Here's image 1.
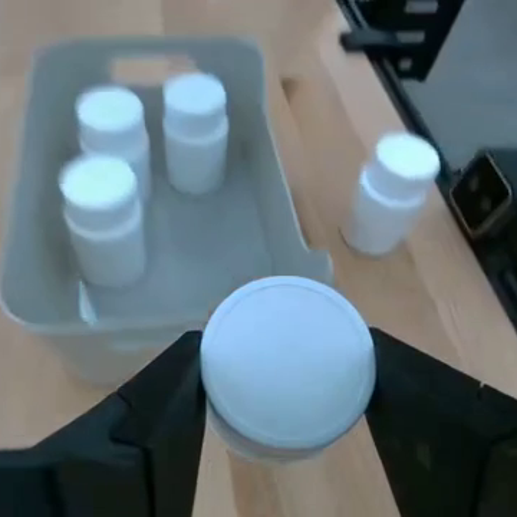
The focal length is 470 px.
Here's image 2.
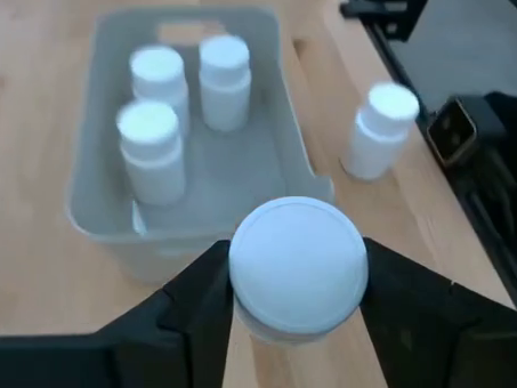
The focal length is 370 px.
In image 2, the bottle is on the right.
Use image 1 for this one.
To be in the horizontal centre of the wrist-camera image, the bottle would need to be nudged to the left.
